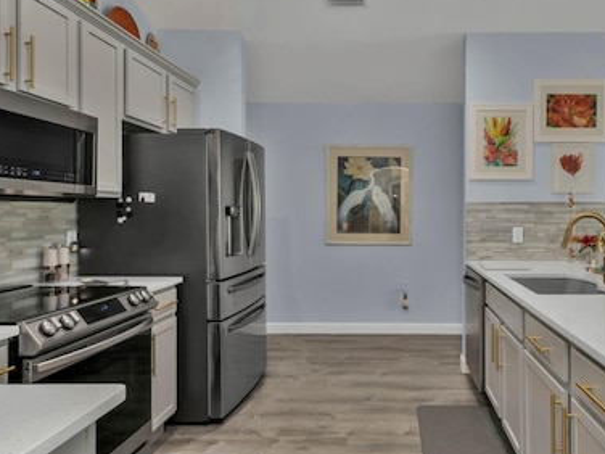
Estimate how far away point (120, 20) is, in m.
3.617
